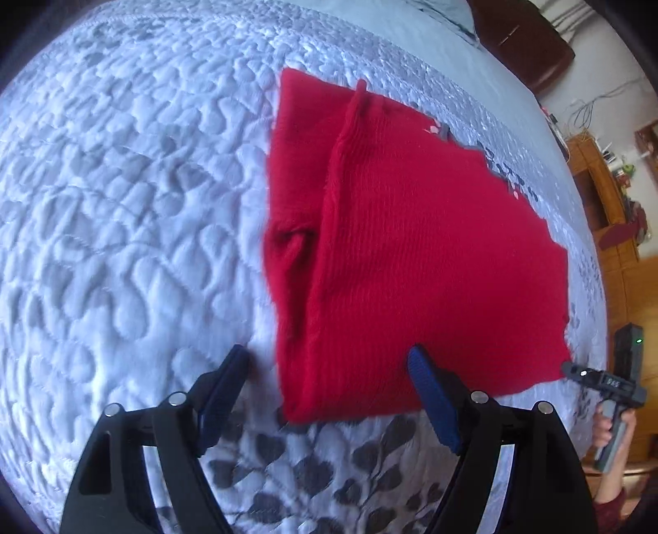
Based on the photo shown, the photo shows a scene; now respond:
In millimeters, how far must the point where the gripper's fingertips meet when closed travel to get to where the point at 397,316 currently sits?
41

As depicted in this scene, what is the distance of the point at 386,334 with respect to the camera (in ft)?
0.417

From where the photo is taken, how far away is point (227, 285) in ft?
0.386

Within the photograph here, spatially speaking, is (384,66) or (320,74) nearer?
(320,74)

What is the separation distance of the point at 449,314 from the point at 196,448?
0.151 m

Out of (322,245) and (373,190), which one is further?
(373,190)

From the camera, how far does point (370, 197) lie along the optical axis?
14.6 cm

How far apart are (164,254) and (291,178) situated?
0.081 metres

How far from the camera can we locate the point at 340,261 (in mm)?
129

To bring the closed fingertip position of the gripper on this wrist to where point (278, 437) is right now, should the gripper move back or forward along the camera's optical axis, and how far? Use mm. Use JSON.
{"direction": "back", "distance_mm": 25}

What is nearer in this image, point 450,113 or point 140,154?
point 140,154

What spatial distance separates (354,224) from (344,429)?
0.114m

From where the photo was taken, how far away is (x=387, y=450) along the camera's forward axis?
0.419 ft

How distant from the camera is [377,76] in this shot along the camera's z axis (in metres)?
0.229

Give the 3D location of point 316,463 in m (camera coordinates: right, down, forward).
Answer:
(-0.007, 0.098, 0.108)

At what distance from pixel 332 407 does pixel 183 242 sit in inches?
4.36

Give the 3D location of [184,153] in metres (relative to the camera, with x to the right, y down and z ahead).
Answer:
(-0.087, -0.076, 0.121)

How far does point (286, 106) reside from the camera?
0.469ft

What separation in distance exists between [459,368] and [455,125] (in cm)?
32.4

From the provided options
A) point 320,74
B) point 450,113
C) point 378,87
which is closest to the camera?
point 320,74

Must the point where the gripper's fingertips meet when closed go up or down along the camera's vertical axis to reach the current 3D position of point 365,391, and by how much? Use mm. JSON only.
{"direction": "down", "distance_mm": 21}

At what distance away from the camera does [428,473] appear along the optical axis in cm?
13.5

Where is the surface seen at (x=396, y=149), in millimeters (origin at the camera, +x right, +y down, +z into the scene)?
(53, -101, 172)

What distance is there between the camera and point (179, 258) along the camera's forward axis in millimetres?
109

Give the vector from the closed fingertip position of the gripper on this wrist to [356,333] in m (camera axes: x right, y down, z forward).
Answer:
(0.014, -0.008, -0.008)

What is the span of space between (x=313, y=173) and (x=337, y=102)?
0.264 feet

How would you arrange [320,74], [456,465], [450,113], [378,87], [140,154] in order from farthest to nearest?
[450,113]
[378,87]
[320,74]
[456,465]
[140,154]
